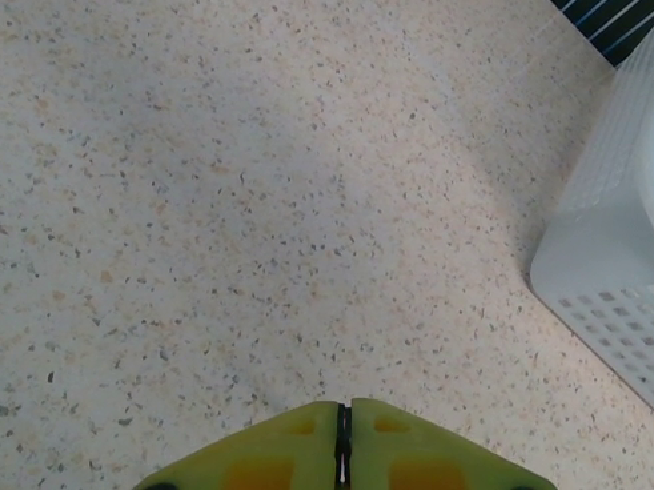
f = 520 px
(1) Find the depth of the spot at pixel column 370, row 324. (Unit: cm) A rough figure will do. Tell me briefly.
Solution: Depth: 24 centimeters.
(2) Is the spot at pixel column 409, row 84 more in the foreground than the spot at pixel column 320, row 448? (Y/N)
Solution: N.
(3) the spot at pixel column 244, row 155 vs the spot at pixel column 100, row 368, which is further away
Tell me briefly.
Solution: The spot at pixel column 244, row 155.
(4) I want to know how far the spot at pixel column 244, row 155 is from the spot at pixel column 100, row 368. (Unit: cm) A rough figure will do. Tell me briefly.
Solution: About 11 centimeters apart.
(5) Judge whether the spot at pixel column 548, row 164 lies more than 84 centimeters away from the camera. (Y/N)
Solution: N.
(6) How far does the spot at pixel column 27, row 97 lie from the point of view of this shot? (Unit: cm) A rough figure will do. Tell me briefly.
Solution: About 21 centimeters from the camera.
